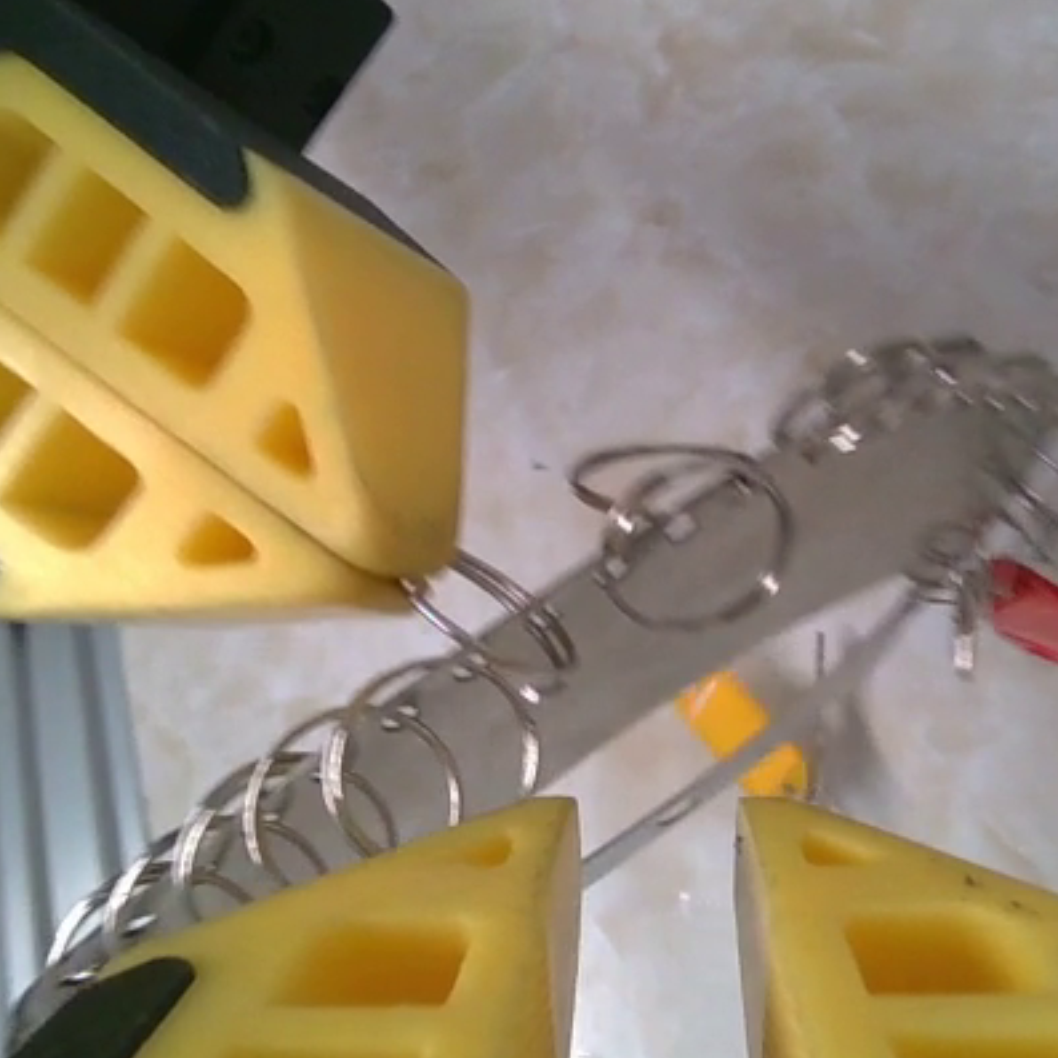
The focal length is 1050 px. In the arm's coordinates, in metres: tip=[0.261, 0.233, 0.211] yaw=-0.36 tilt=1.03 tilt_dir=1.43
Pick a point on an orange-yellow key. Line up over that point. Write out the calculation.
Orange-yellow key: pixel (720, 710)
Spot straight below the gripper: (933, 995)
Offset right in the image ≈ -0.048 m
Offset up in the image ≈ 0.073 m
Image right, in the arm's axes = (cos(yaw), sin(yaw)) = (cos(-0.36), sin(-0.36)) = (0.936, -0.352)
Image up, in the arm's axes = (-sin(yaw), cos(yaw)) = (0.352, 0.936)
Move = offset right × image right + offset up × image up = -0.048 × (0.936, -0.352) + 0.073 × (0.352, 0.936) = (-0.019, 0.085) m
New position = tip + move = (0.261, 0.233) + (-0.019, 0.085) = (0.242, 0.318) m
Distance to move = √((-0.019)² + 0.085²) = 0.087 m
Lined up before the move (within 0.02 m)? 0.087 ≥ 0.02, so no
